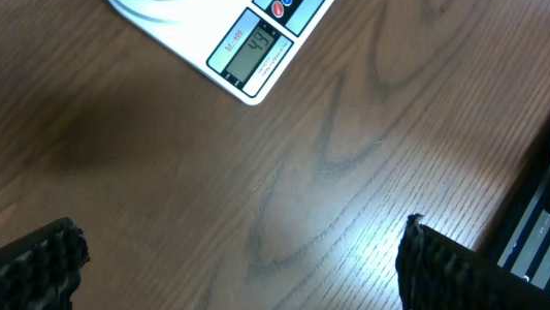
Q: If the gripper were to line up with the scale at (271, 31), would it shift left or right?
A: right
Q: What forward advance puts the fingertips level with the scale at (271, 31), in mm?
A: roughly 250 mm
